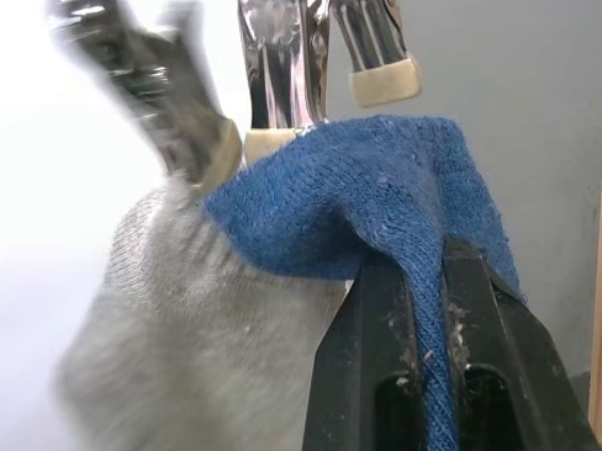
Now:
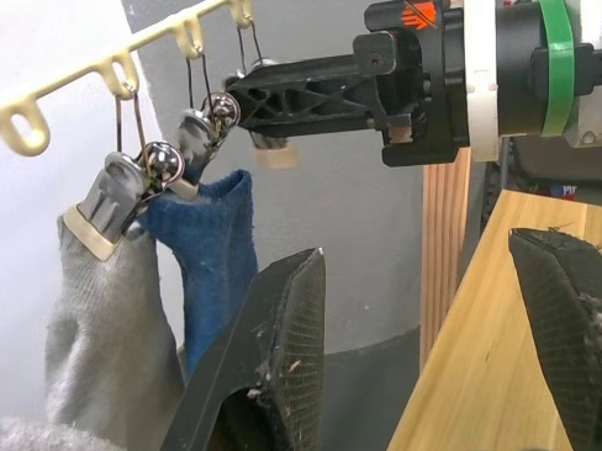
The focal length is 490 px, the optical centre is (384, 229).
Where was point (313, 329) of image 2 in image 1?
on the gripper
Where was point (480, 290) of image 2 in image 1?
out of view
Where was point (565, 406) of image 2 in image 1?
on the gripper
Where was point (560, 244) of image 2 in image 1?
on the gripper
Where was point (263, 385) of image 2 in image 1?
on the gripper
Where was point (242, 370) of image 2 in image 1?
on the gripper
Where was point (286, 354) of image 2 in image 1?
on the gripper
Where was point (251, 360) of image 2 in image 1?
on the gripper
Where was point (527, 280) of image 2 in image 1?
on the gripper
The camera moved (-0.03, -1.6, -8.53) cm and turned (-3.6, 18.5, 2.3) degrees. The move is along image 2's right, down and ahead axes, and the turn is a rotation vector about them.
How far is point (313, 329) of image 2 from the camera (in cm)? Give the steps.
In image 1: it moves with the camera, so can't triangulate
Estimated depth ≈ 8.6 cm
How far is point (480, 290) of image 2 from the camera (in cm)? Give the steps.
In image 1: out of view, so can't triangulate
Estimated depth ≈ 42.7 cm
